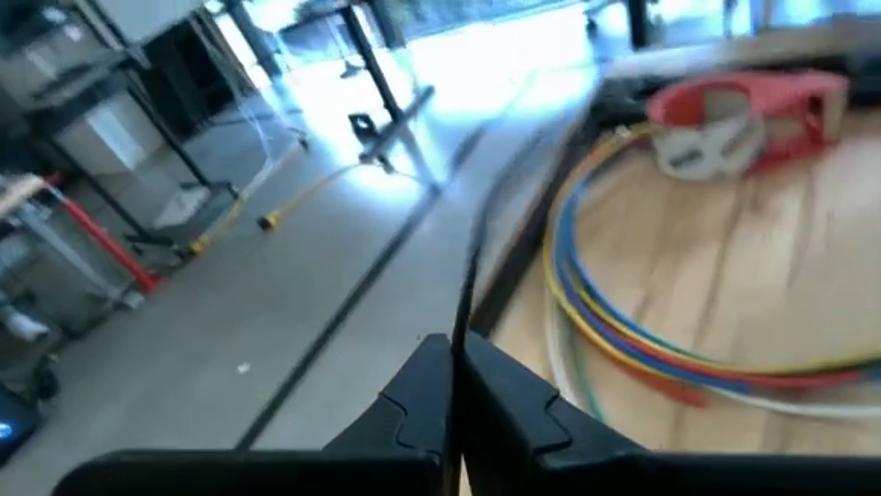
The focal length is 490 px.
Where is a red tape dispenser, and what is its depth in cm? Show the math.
Position in the image: (740, 122)
Edges: (744, 72), (758, 172)
Apparent size = √((758 − 744)² + (172 − 72)²) = 101 px
True size ≈ 8.7 cm
Depth = focal length × true size ÷ apparent size = 490 × 8.7 ÷ 101 = 42.2 cm
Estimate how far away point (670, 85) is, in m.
0.526
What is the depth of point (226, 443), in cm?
161.1
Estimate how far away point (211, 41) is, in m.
3.985
